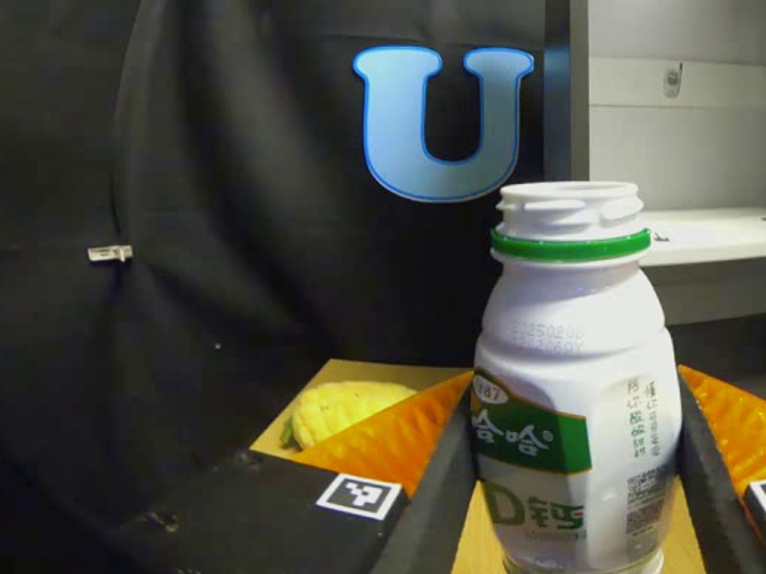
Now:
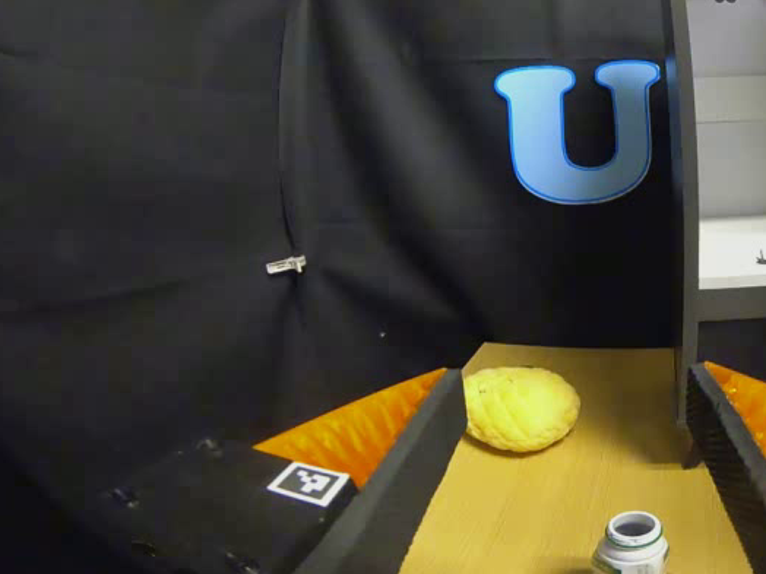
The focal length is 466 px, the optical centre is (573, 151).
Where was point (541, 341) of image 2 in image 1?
[396, 358]
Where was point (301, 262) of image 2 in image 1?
[127, 252]
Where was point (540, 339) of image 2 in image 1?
[395, 356]
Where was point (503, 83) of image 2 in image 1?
[363, 63]
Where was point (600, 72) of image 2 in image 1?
[469, 58]
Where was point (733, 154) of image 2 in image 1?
[617, 140]
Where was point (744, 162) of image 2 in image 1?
[628, 149]
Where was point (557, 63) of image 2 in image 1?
[424, 45]
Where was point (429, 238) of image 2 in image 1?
[266, 236]
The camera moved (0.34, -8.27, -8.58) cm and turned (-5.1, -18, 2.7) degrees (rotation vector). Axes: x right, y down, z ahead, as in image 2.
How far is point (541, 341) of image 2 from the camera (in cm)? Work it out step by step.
In image 1: (396, 358)
Lens distortion: too large to triangulate
Depth ≈ 91.6 cm
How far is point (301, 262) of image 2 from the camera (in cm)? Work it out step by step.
In image 1: (127, 252)
Lens distortion: too large to triangulate
Depth ≈ 85.8 cm
